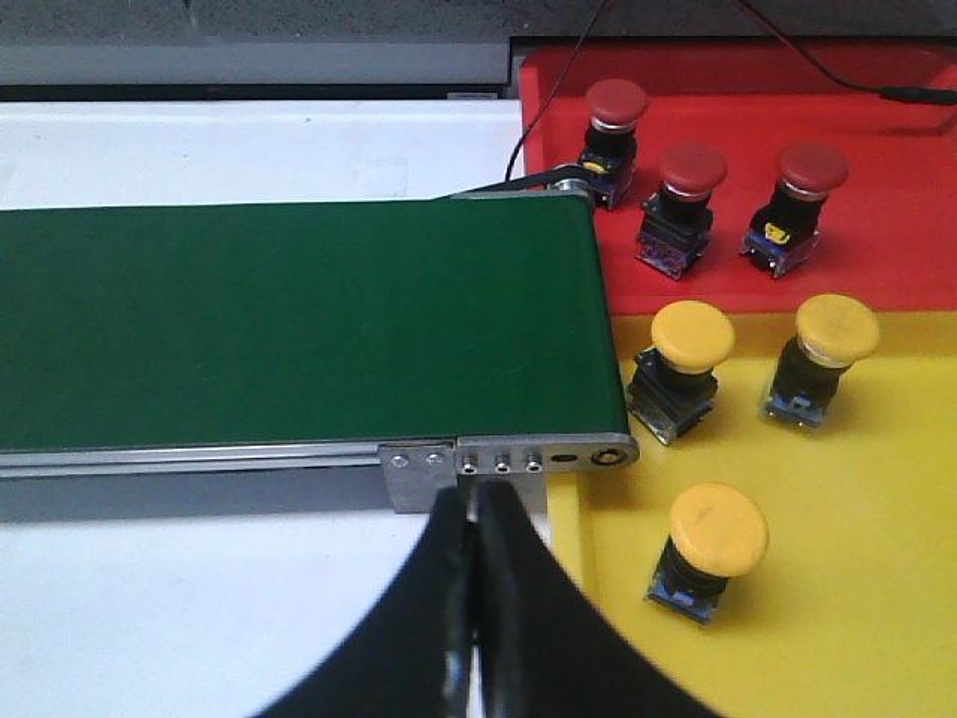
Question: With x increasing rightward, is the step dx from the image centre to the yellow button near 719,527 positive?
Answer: yes

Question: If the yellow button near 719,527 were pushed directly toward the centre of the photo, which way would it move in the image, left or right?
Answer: left

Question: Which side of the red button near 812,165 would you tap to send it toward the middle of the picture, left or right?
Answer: right

